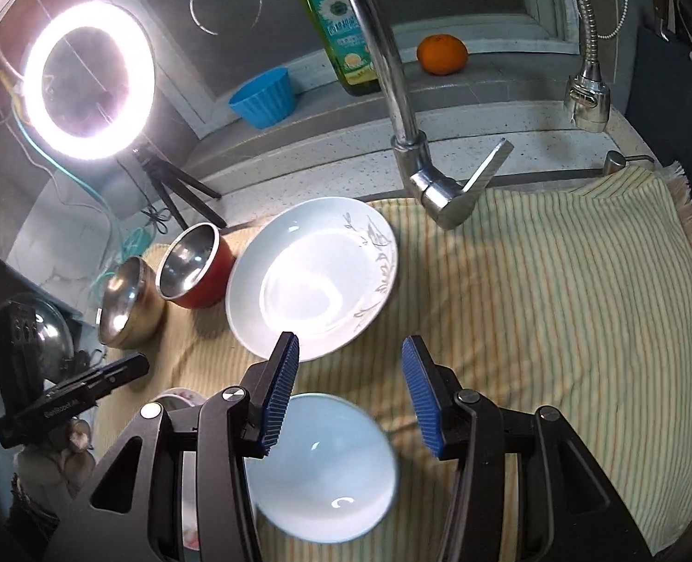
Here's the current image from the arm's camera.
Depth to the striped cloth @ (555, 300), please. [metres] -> 0.197 metres
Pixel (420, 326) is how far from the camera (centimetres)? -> 23.5 centimetres
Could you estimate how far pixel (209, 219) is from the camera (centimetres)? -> 43.5 centimetres
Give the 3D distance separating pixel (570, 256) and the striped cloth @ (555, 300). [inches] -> 1.9 inches
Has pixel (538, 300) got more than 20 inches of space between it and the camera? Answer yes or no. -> no
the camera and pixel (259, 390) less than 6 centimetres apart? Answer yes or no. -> no
